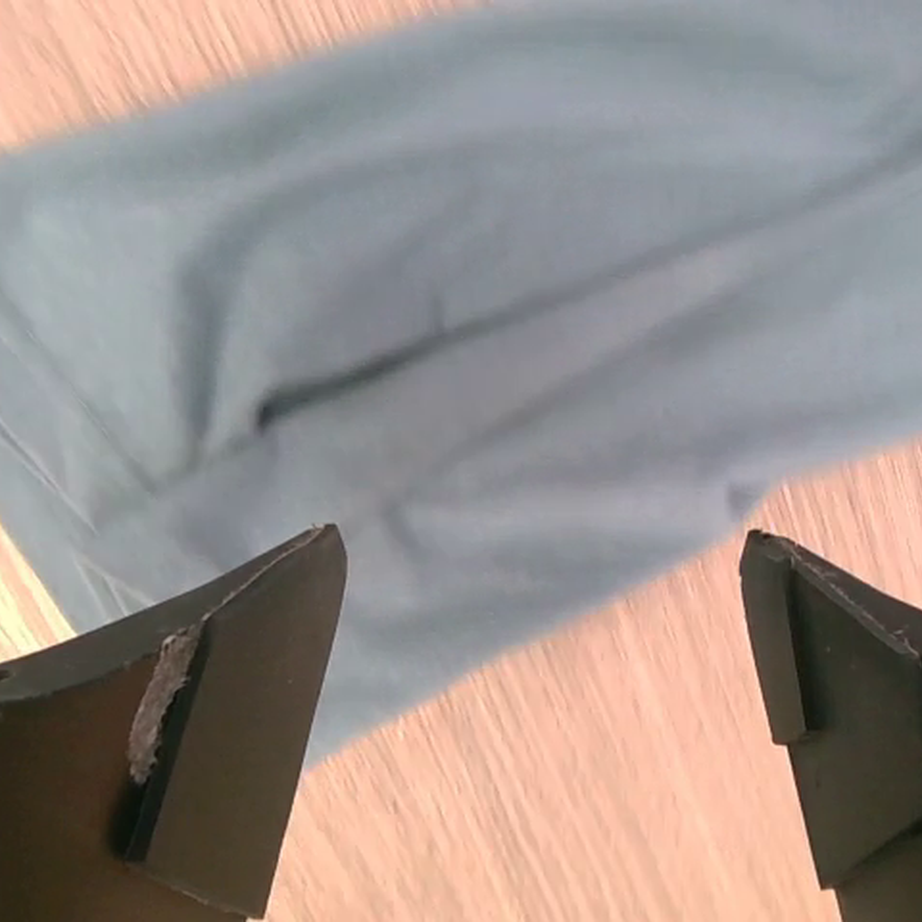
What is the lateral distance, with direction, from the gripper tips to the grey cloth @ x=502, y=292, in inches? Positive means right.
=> -0.7
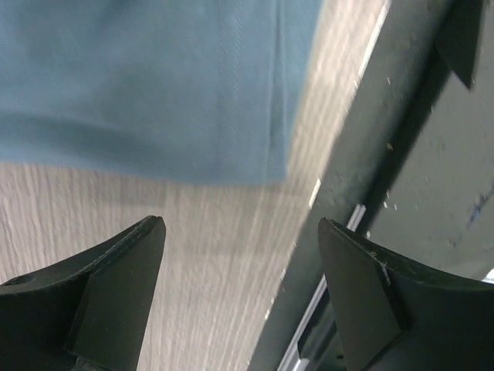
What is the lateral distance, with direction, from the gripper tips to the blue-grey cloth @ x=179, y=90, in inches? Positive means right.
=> -1.0
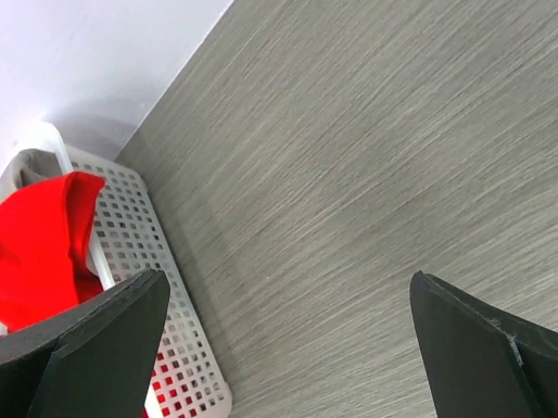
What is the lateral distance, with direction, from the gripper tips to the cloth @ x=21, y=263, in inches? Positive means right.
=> -8.0
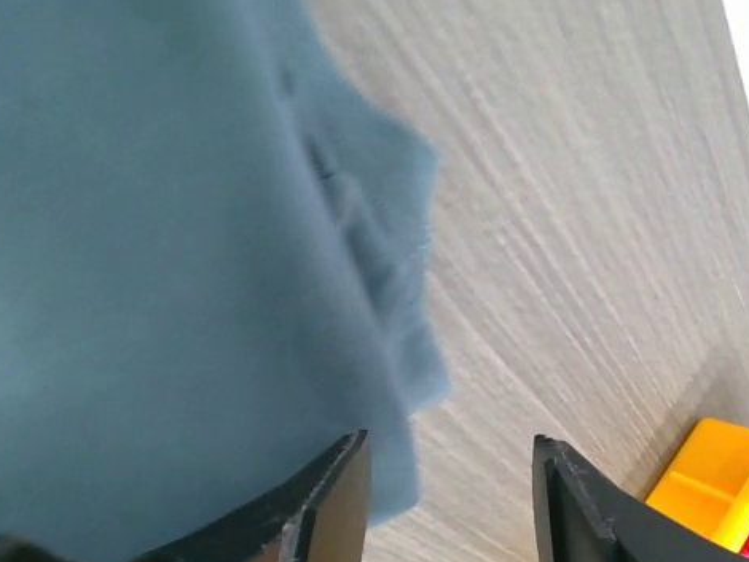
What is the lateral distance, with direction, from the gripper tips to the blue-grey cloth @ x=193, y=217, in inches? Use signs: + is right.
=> -2.4
